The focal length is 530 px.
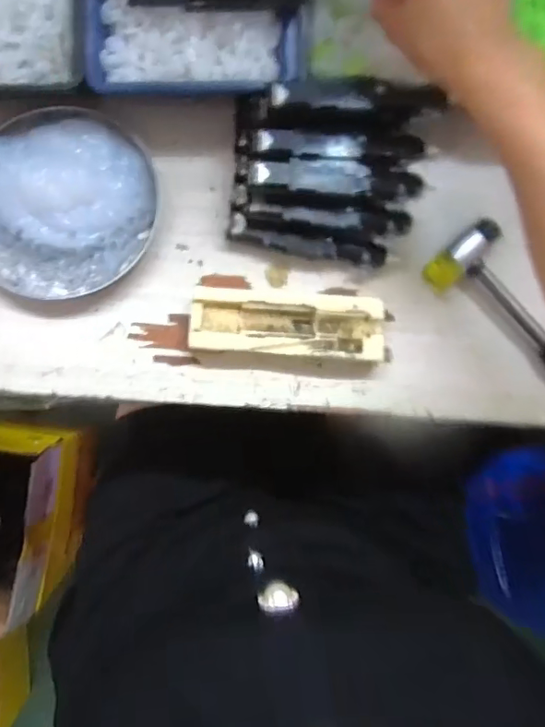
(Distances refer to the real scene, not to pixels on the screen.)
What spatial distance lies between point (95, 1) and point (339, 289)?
0.275m

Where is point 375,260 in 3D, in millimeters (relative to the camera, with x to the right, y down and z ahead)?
(76, -78, 401)

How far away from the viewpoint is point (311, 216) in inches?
14.68

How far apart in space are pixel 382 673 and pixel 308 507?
132 mm

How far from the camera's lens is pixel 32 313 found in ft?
1.246

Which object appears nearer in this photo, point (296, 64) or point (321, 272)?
point (296, 64)

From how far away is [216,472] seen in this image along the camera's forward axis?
1.603 feet

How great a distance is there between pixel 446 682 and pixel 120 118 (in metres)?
0.466

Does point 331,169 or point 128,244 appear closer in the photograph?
point 331,169

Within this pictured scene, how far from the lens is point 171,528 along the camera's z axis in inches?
18.44

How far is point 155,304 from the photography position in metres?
0.391

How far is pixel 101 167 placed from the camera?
1.224 feet

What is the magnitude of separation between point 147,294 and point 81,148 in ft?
0.389

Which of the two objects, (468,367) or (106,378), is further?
(468,367)

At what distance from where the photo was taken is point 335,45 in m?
0.367

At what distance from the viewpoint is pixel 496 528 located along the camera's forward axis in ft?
2.791

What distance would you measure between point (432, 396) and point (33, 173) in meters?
0.337

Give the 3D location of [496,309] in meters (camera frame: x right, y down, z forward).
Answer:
(0.171, -0.043, 0.424)

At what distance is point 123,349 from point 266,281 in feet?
0.393

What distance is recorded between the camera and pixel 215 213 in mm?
400

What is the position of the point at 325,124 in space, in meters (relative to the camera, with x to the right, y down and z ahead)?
(0.036, -0.165, 0.356)
